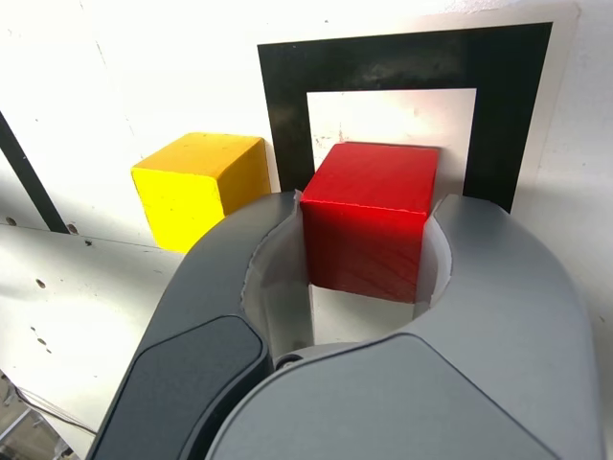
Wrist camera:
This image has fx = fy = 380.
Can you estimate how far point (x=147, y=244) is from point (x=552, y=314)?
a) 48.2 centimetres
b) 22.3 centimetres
b

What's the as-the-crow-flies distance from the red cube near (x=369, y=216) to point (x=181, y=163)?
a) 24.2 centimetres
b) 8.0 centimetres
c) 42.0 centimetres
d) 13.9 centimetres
b

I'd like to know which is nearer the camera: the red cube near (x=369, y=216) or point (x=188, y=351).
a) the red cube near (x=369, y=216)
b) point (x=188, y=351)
b

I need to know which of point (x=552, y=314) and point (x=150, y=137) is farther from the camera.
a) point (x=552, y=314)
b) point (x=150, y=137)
b

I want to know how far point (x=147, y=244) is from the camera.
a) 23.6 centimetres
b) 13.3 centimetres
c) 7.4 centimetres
a

